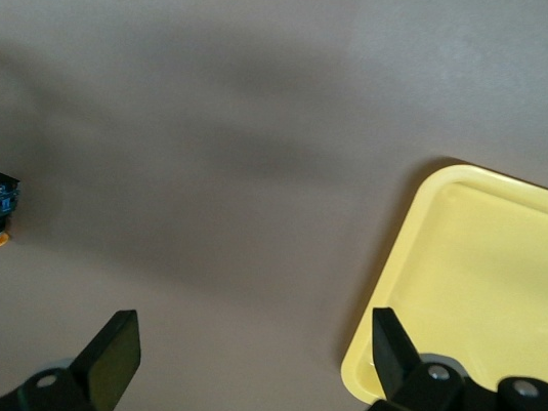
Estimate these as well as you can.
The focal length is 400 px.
| the yellow tray at 492,281 lateral position vs fingertips (millimetres; positive means left) | -210 |
| approach-axis distance from the gripper tips to the yellow tray at 492,281 (millimetres) | 196 |
